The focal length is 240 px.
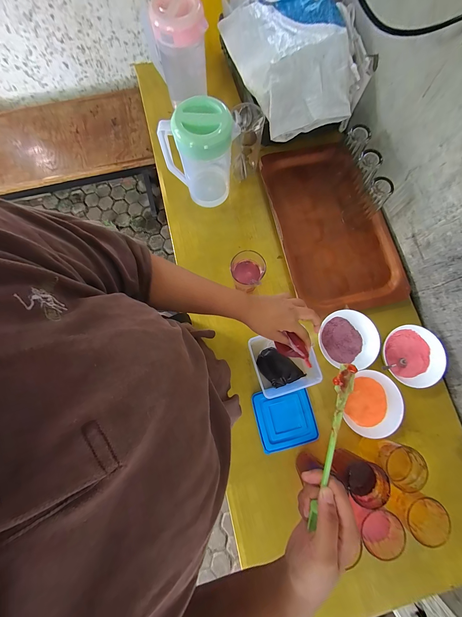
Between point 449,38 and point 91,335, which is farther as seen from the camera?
point 449,38

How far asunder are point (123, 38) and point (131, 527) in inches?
62.06

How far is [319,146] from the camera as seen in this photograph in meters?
0.743

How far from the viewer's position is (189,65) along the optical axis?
2.243 feet

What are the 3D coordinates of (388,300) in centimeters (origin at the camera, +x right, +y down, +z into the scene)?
(41.6, -2.0, 63.8)

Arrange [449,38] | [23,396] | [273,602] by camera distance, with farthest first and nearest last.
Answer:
[449,38] > [273,602] > [23,396]

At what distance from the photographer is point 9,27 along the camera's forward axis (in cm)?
90.2

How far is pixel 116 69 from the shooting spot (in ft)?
3.640

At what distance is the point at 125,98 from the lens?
3.538 feet

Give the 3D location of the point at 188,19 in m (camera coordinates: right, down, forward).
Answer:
(-0.098, -0.670, 0.562)

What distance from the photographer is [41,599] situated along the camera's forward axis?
0.403 ft

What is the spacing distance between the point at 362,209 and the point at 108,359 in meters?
0.690

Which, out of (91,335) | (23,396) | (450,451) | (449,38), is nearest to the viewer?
(23,396)

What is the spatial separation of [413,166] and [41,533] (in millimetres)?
828

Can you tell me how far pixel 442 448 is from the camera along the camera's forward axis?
582 mm

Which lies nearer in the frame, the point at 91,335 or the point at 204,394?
the point at 91,335

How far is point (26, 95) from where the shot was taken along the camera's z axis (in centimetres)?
112.0

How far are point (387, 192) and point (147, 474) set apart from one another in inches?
27.83

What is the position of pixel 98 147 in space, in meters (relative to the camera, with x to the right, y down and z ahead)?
(-0.585, -0.707, 1.065)

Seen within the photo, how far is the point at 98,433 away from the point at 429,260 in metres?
0.743

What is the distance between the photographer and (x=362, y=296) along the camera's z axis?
646mm

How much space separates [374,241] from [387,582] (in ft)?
2.631

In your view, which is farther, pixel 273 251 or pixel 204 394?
pixel 273 251
